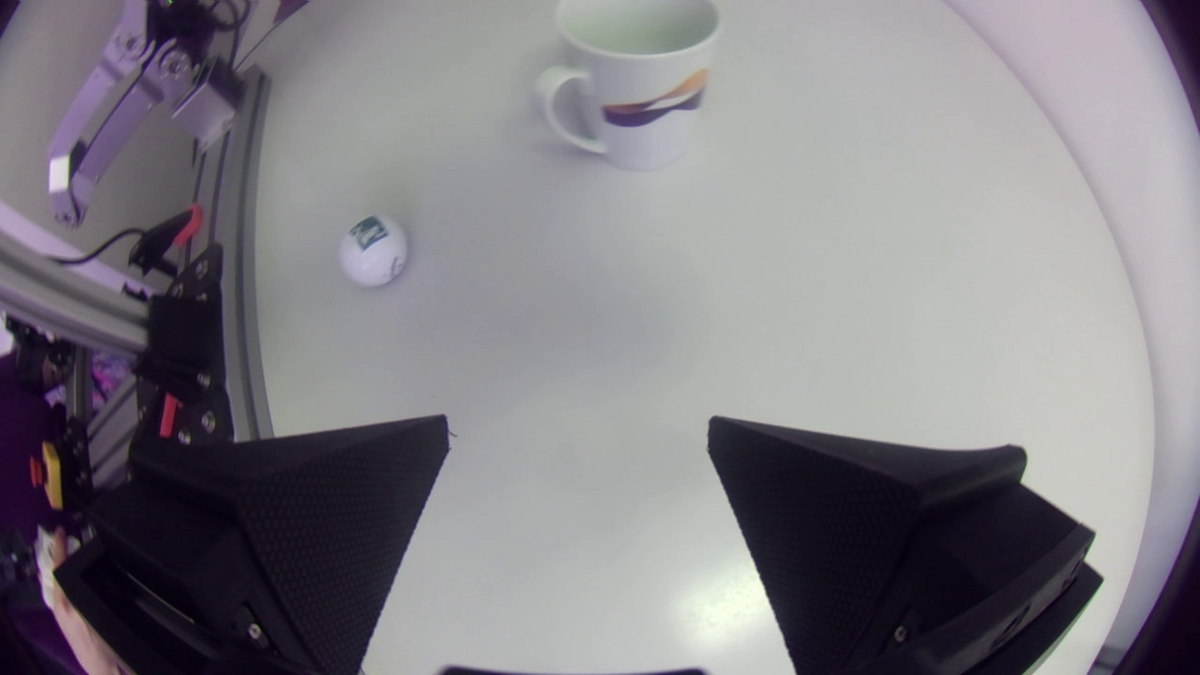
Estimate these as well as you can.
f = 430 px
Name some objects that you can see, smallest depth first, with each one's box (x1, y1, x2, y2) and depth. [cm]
white mug: [535, 0, 720, 170], 16.6 cm
white golf ball: [339, 216, 408, 287], 21.8 cm

